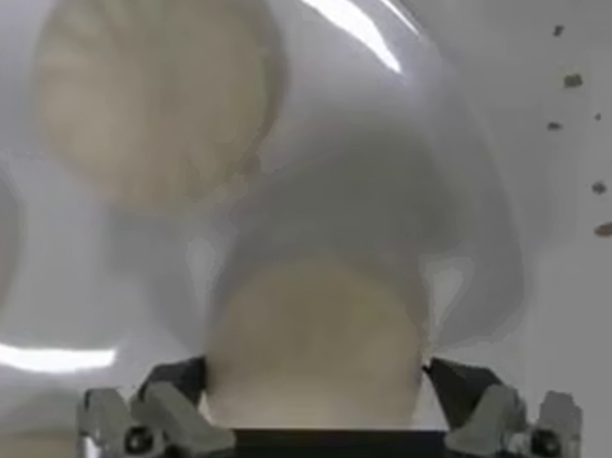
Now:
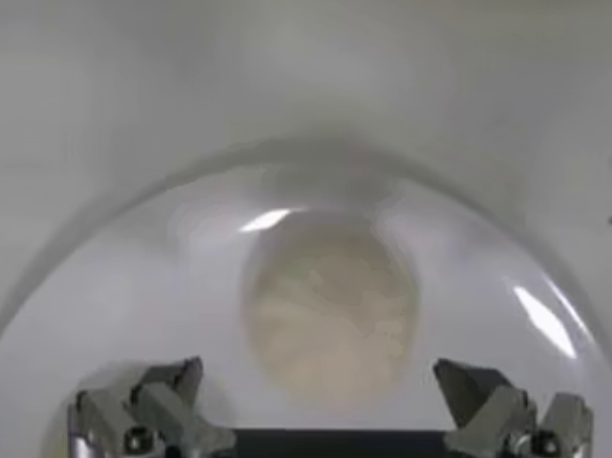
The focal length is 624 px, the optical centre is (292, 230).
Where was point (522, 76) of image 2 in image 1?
out of view
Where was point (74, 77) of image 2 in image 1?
out of view
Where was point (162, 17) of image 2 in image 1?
out of view
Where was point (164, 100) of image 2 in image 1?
out of view
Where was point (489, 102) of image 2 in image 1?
out of view
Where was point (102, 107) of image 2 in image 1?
out of view
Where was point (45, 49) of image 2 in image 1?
out of view
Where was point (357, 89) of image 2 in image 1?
out of view
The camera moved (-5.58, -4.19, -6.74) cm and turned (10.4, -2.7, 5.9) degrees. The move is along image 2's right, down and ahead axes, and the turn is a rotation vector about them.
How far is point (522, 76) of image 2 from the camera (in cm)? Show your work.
Same point in image 1: out of view, so can't triangulate
Depth by eye ≈ 35.1 cm
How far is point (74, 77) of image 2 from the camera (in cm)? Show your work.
Same point in image 1: out of view, so can't triangulate
Depth by eye ≈ 32.8 cm
